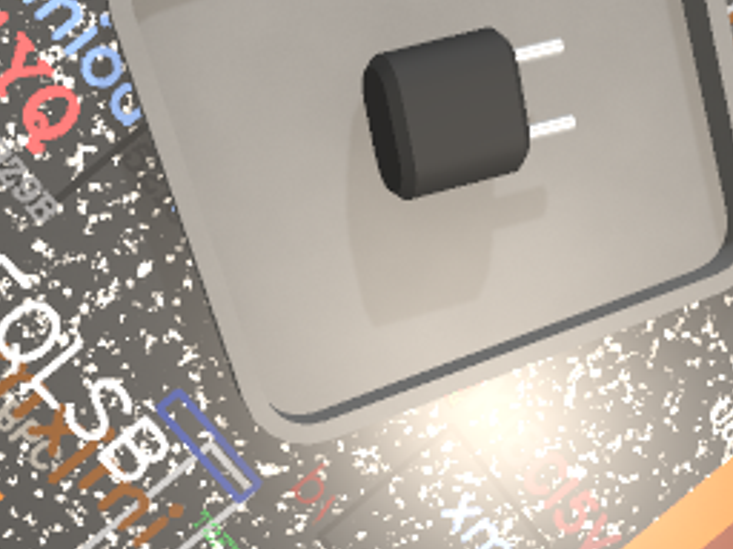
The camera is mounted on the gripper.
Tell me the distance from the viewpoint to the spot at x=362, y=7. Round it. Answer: 25 cm
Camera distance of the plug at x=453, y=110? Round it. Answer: 23 cm
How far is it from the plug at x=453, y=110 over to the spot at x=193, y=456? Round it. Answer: 11 cm
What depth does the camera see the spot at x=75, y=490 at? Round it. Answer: 24 cm
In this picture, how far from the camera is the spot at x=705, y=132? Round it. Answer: 28 cm
